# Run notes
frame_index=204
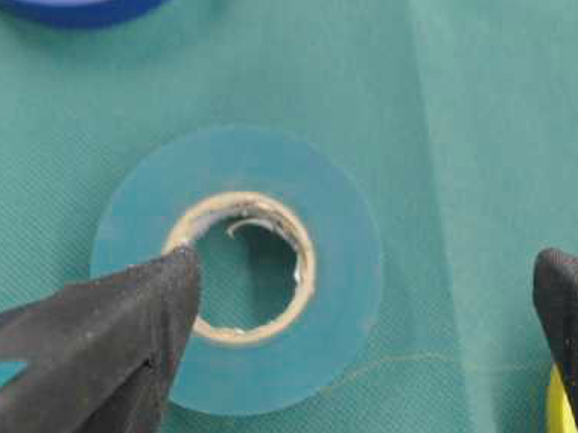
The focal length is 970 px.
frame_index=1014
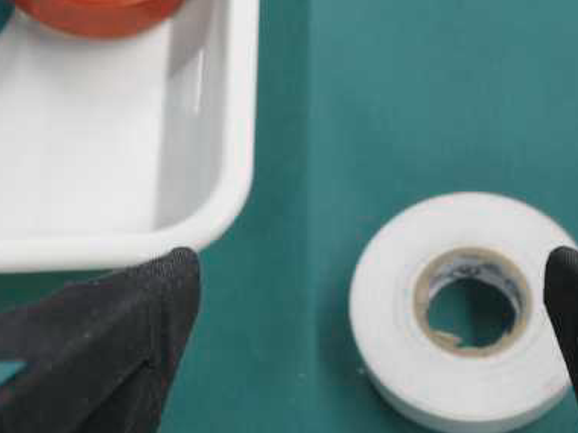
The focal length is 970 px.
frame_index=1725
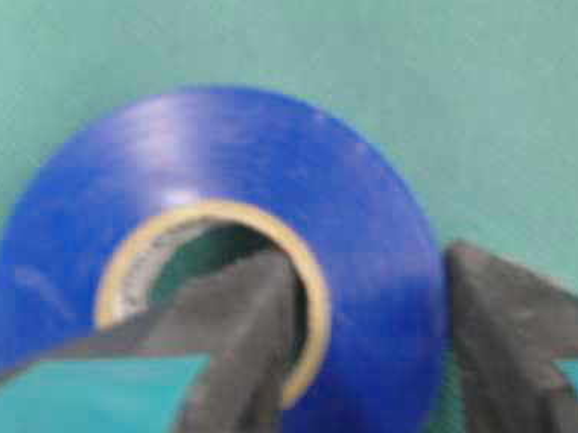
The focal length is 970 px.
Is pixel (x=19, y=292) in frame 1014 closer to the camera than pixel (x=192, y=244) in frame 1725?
No
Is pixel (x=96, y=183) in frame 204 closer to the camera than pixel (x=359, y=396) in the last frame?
No
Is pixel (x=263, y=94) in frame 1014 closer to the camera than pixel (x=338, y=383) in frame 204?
No
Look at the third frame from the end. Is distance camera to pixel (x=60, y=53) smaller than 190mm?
No
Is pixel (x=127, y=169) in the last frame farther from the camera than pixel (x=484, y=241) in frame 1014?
No
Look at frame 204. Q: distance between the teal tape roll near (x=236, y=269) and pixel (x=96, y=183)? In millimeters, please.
44mm
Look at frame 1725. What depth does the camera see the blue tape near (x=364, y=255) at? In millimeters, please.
132mm
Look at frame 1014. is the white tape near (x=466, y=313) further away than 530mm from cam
No
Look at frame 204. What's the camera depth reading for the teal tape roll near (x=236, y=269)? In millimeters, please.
254mm
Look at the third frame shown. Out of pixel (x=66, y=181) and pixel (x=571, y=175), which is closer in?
Pixel (x=66, y=181)
